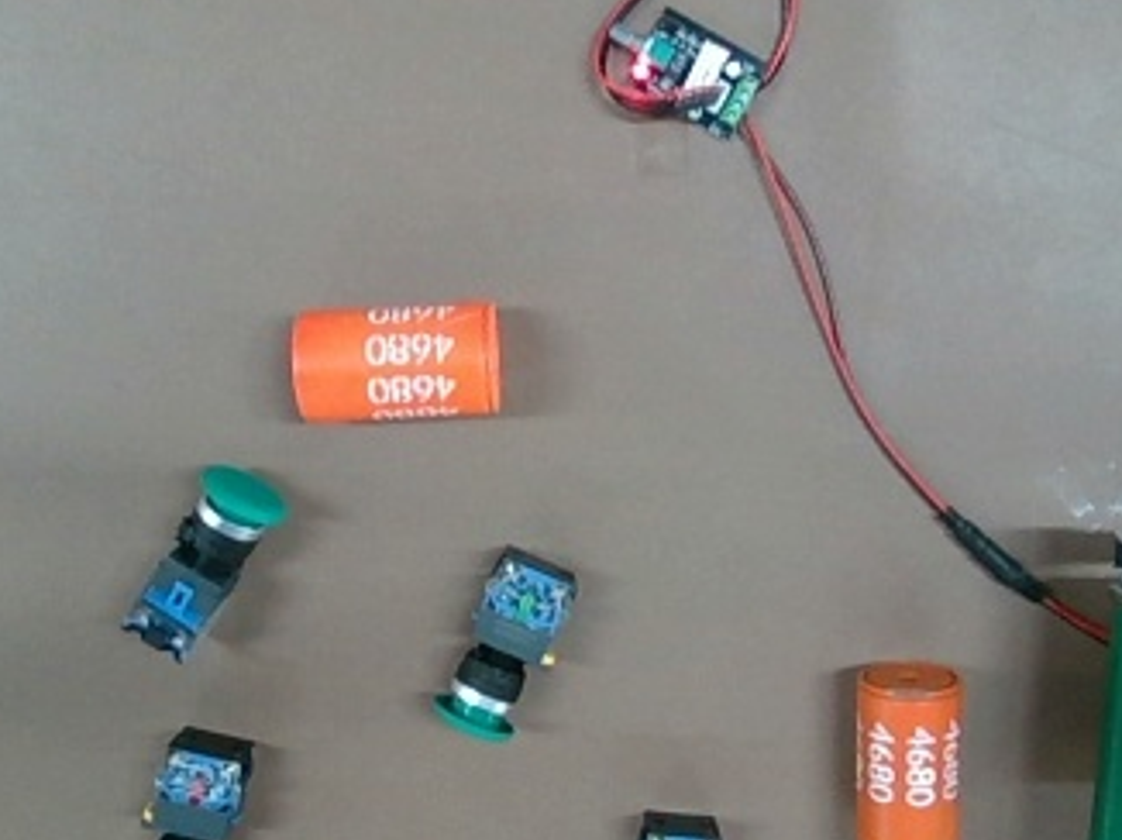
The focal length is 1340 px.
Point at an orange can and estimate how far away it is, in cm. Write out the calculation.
Position in the image: (387, 359)
Edge pixels: (293, 368), (496, 358)
Span in the image = √((496 - 293)² + (368 - 358)²) = 203 px
True span ≈ 8.1 cm
Depth = focal length · true span / span in the image = 1340 · 8.1 / 203 = 53.5 cm
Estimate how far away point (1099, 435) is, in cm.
58.6
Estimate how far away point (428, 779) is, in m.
0.606
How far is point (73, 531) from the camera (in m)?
0.583
